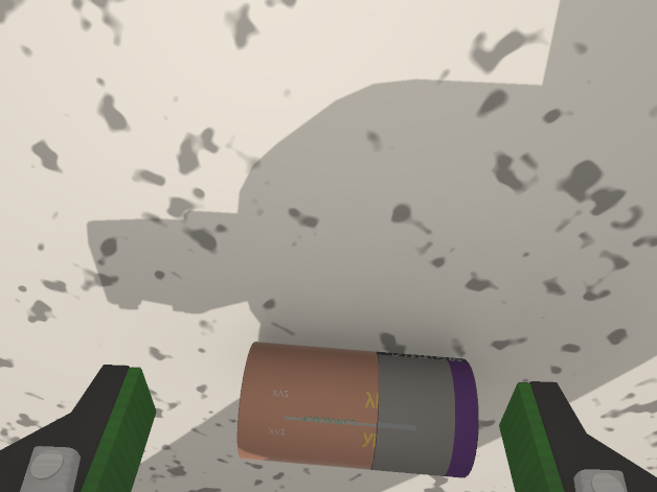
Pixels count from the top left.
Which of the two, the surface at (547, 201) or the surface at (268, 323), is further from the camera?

the surface at (268, 323)

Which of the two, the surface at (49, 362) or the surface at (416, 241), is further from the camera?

the surface at (49, 362)

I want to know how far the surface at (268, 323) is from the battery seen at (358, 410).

30 mm

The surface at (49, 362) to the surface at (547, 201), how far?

129 mm

